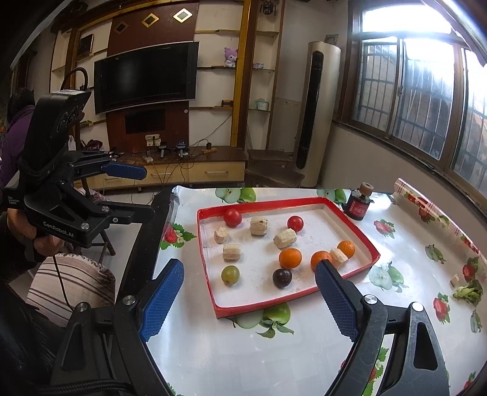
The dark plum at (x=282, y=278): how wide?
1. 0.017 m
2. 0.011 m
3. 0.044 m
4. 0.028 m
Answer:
4. 0.028 m
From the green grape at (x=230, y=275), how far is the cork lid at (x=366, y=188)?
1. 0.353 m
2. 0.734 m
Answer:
1. 0.353 m
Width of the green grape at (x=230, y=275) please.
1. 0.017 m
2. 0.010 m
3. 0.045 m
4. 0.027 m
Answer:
4. 0.027 m
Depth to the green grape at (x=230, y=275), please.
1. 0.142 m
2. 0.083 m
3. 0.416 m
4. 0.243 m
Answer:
4. 0.243 m
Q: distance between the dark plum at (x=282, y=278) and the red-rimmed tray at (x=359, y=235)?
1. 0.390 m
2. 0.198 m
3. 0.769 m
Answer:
2. 0.198 m
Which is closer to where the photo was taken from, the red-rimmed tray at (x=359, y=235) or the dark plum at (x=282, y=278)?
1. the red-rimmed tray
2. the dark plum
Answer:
2. the dark plum
